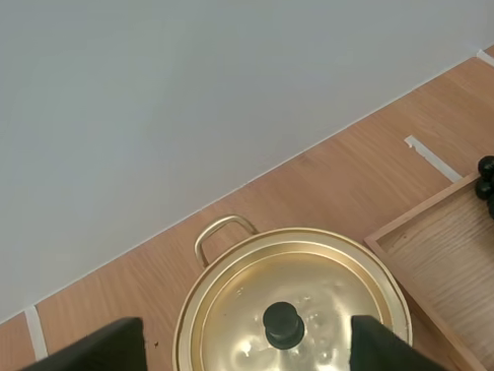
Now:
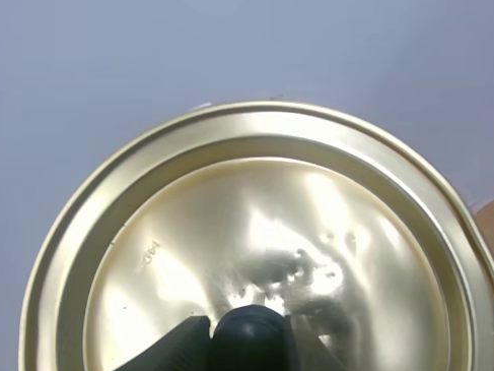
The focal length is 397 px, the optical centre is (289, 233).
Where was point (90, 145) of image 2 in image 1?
out of view
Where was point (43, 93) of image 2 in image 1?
out of view
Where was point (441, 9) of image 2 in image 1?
out of view
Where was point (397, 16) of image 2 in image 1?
out of view
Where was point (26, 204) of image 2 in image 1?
out of view
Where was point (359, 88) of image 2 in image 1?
out of view
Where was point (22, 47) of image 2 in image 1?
out of view
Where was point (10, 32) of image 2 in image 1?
out of view
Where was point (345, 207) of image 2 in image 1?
out of view
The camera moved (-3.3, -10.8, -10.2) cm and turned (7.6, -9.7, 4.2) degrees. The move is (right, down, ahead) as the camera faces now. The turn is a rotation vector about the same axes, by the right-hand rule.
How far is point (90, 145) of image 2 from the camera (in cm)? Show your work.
Same point in image 1: out of view, so can't triangulate
Depth by eye ~ 27.8 cm
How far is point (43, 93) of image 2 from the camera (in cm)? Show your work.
Same point in image 1: out of view, so can't triangulate
Depth by eye ~ 24.8 cm
